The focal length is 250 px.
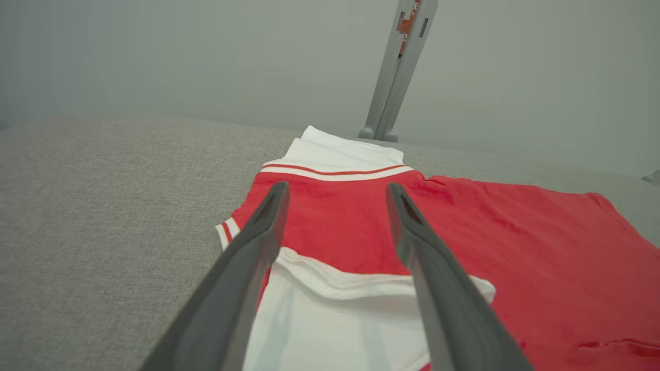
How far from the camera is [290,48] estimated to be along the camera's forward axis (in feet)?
1.740

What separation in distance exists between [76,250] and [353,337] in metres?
0.189

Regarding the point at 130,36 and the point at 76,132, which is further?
the point at 130,36

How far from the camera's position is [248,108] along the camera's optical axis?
61.1 centimetres

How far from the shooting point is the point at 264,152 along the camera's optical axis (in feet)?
0.909

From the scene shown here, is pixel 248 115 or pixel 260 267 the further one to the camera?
pixel 248 115

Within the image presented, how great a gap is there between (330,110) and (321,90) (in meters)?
0.054

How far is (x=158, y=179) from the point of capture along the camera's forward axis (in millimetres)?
217

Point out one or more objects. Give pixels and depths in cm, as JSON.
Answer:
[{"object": "grey metal post", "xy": [399, 67], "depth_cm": 56.4}]

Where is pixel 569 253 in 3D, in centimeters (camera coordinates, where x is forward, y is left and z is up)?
(22.1, -22.1, -7.2)

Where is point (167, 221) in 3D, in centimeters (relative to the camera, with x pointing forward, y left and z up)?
(18.6, 12.2, -3.4)

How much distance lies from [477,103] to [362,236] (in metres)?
0.591

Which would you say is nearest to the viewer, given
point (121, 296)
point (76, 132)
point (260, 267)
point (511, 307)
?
point (260, 267)

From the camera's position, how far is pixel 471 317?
55mm

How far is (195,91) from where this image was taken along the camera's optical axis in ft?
1.902

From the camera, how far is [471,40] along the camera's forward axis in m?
0.531

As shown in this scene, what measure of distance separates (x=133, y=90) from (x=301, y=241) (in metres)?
0.635

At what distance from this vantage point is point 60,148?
23.5 cm
